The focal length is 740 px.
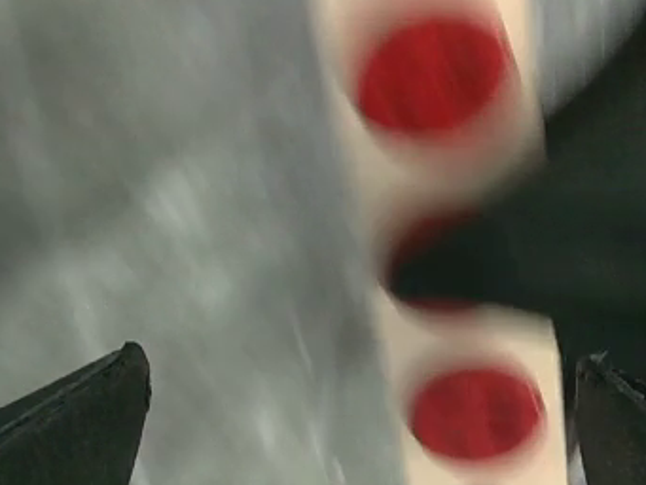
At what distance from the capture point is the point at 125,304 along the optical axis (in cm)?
22.9

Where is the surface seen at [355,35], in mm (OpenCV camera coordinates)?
(7, -44, 160)

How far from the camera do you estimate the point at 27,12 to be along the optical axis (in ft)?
0.67

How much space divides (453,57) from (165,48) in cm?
10.9

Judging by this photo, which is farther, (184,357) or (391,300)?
(184,357)

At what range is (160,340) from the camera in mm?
238

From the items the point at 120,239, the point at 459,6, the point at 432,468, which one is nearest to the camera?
the point at 459,6

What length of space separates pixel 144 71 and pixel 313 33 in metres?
0.07

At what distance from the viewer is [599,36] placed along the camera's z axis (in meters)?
0.44

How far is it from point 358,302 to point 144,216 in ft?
0.34

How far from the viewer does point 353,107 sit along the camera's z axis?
0.17 m

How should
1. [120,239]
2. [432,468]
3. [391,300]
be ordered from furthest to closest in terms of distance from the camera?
[120,239] > [432,468] > [391,300]

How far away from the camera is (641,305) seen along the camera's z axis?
0.16 metres

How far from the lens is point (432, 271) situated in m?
0.17

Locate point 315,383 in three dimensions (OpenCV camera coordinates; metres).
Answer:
(-0.003, 0.055, 0.289)

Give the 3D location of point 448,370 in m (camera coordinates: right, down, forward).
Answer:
(0.032, 0.033, 0.186)

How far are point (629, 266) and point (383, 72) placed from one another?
0.07 meters

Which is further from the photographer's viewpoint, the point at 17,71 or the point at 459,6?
the point at 17,71

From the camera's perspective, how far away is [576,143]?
0.15m

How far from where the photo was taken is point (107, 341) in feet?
0.74

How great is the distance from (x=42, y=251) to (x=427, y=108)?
0.12 metres

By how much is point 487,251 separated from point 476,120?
1.14 inches
